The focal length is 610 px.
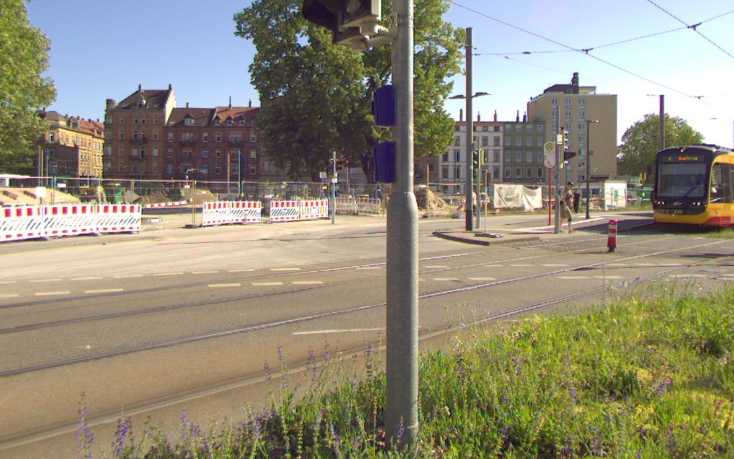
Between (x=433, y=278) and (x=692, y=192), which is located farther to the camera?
(x=692, y=192)

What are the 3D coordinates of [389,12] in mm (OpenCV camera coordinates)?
(112, -1021, 2944)

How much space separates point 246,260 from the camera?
1218cm

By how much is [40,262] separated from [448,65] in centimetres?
5438

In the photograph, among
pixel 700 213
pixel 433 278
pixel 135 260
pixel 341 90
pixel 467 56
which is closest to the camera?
pixel 433 278

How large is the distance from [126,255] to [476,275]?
7.55 metres

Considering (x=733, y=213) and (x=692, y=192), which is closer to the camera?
(x=692, y=192)

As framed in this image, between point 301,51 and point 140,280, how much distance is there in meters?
41.0

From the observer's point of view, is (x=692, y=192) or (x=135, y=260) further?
(x=692, y=192)

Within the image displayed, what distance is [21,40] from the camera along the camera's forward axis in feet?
101

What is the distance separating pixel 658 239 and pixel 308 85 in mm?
33840

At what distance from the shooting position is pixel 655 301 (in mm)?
6923

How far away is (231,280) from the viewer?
31.8 ft

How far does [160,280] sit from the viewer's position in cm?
948

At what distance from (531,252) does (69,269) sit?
10.1 metres

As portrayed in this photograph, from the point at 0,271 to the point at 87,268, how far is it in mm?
1464

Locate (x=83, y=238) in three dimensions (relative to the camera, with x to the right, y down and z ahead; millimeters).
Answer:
(-8592, 285, 17874)

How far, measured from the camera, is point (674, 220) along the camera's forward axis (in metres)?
26.4

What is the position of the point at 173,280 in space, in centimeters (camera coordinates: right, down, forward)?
(-309, 78, 953)

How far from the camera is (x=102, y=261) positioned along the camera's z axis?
39.4 feet

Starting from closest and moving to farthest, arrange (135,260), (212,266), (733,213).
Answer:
(212,266) → (135,260) → (733,213)

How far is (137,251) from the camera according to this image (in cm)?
1393

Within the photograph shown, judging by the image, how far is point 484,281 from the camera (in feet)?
33.4
